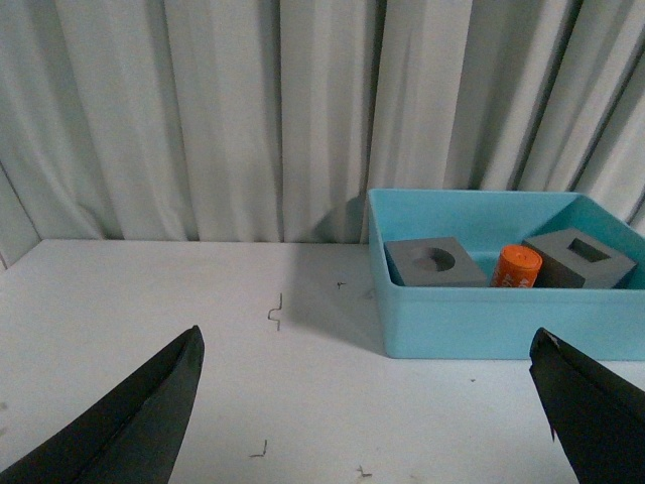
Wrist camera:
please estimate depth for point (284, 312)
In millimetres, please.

507 millimetres

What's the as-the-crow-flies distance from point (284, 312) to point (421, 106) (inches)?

12.4 inches

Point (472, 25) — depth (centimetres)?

48.3 centimetres

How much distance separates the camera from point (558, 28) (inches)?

19.1 inches

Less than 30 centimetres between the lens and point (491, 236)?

No

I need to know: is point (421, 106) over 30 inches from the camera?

No

